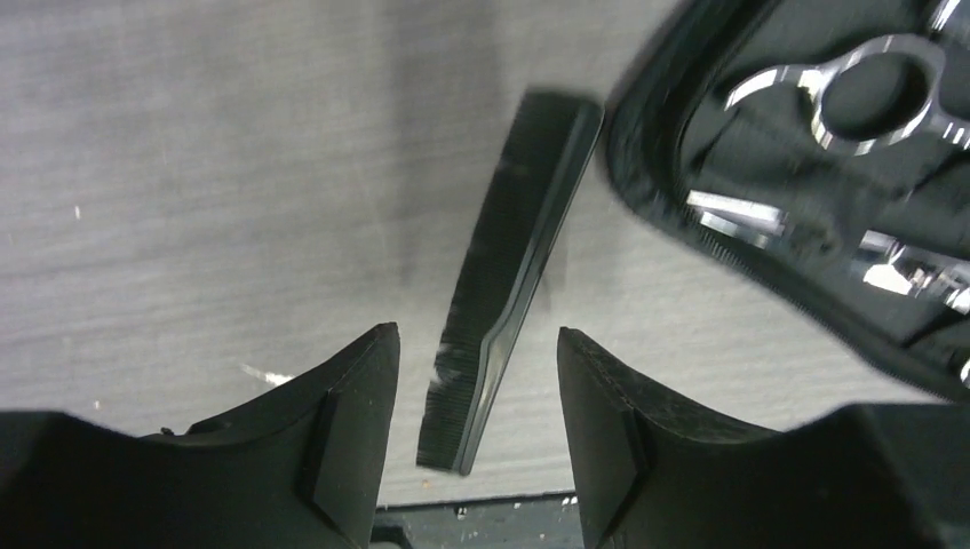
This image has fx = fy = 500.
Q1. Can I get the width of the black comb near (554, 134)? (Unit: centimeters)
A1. about 2.4 cm

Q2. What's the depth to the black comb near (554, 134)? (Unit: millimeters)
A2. about 124 mm

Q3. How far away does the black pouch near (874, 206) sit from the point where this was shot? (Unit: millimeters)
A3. about 128 mm

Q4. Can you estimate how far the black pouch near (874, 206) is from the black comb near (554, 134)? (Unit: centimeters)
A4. about 8.7 cm

